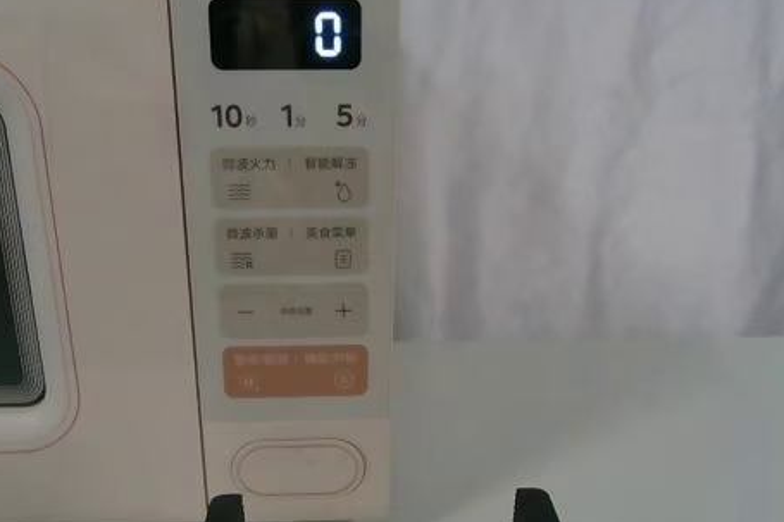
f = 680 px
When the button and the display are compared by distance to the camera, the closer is the display.
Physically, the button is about 5.7 centimetres in length.
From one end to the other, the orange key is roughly 5.8 centimetres.
